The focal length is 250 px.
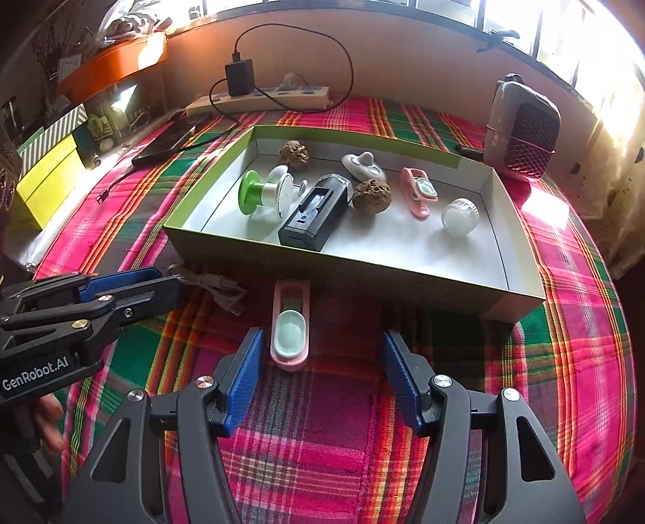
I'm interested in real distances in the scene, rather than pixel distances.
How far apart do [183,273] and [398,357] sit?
138mm

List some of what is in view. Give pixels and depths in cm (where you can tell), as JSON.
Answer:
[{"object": "bundled grey cable", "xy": [218, 288]}, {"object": "black case", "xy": [315, 214], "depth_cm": 15.3}, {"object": "power strip", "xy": [258, 99], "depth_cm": 32.2}, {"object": "green-sided box", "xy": [343, 269], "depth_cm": 12.1}, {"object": "pink-grey appliance", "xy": [524, 129]}, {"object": "green spool", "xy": [258, 196], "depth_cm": 16.2}]

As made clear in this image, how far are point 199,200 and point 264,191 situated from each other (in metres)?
0.050

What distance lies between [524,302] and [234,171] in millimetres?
240

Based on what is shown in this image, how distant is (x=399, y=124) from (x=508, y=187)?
0.599 ft

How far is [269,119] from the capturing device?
305mm

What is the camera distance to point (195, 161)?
240mm

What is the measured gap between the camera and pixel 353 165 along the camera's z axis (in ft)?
0.610

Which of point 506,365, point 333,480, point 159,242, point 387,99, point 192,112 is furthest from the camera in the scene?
point 387,99

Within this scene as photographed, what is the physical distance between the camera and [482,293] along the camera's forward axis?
0.112 metres

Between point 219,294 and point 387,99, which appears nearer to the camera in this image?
point 219,294

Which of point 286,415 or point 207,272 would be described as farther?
point 207,272

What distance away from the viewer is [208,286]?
0.137 meters

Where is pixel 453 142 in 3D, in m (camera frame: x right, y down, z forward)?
(0.197, -0.190, 0.294)

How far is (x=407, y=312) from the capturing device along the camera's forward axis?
138 mm

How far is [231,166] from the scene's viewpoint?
19.1 cm

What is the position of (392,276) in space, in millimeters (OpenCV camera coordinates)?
(35, 3, 117)

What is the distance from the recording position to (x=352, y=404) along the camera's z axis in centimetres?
11.0
